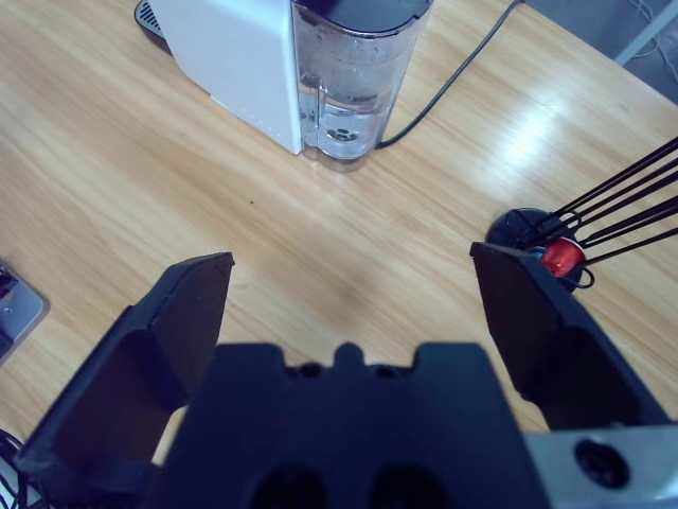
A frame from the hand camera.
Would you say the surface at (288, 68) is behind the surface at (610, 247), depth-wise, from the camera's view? No.
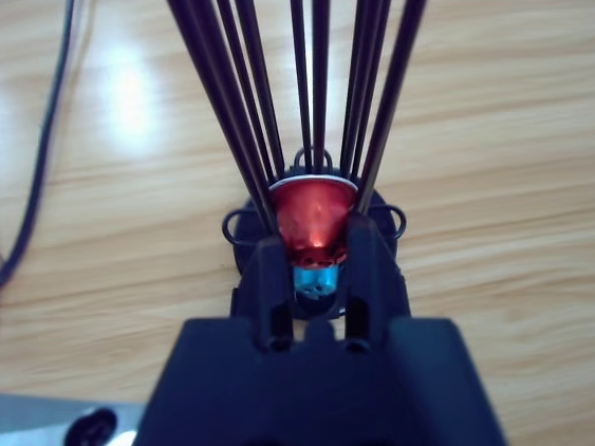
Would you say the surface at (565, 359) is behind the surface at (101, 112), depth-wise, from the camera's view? No.
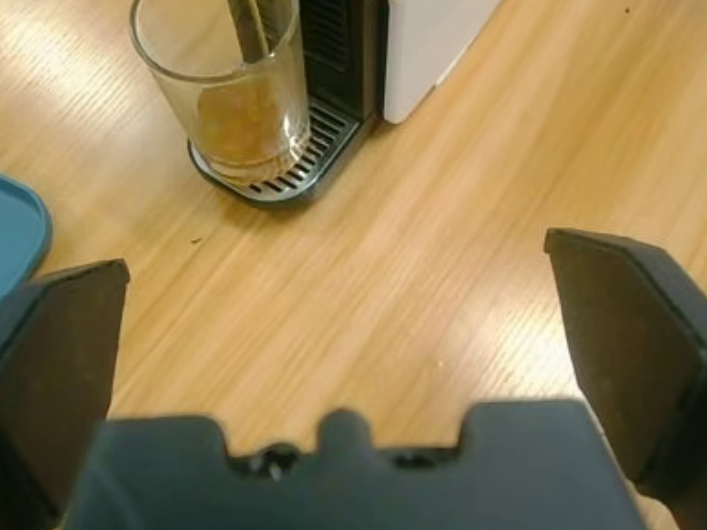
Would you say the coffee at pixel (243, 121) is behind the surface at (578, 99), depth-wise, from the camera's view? No.
